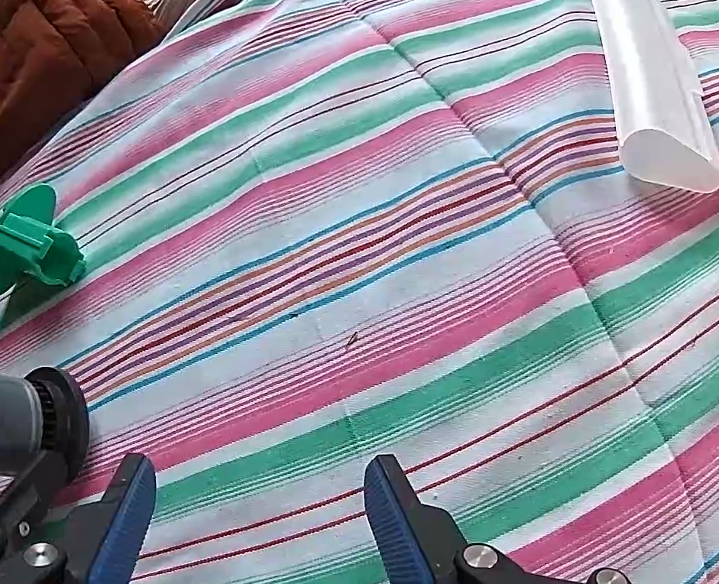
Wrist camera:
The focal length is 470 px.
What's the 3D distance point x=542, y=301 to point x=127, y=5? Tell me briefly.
A string stretched from point x=542, y=301 to point x=127, y=5 would measure 15.4 inches.
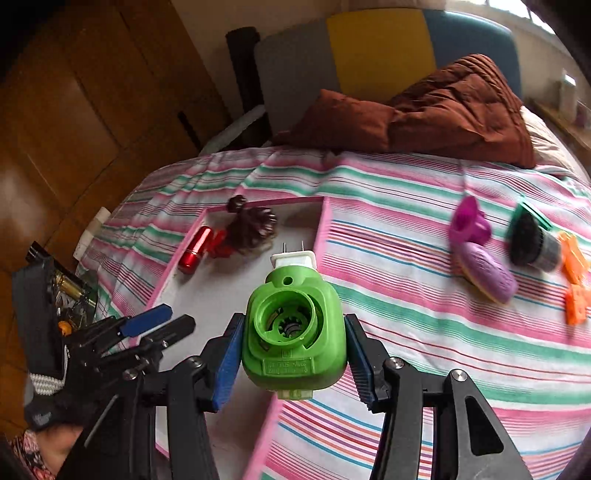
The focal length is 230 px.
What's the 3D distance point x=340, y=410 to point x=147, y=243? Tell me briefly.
A string stretched from point x=340, y=410 to point x=147, y=243 would measure 17.2 inches.
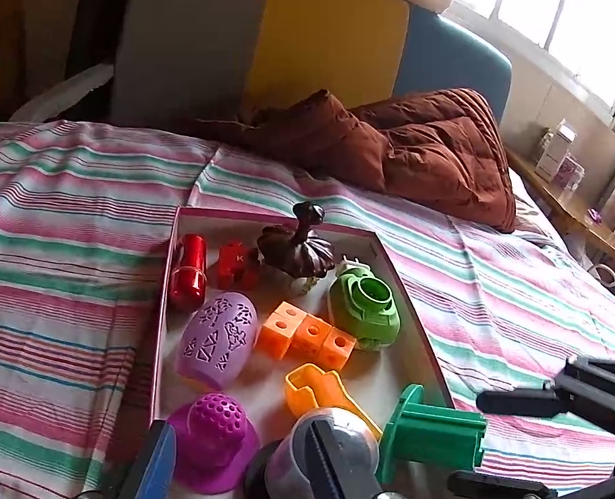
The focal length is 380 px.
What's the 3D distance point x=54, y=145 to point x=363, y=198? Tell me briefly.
A string stretched from point x=54, y=145 to point x=363, y=198 would measure 16.3 inches.
